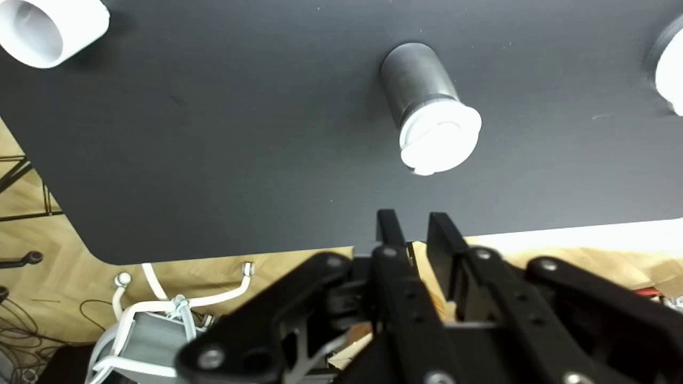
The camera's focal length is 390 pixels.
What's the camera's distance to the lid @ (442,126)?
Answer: 42.3 centimeters from the camera.
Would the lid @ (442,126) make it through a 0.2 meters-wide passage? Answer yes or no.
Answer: Yes.
